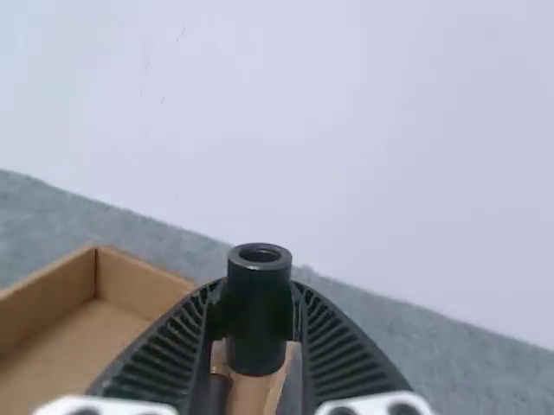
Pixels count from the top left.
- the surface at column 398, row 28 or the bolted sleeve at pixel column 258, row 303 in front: the bolted sleeve at pixel column 258, row 303
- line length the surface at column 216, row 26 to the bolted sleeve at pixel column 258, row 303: 12.3 inches
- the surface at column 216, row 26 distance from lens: 13.9 inches
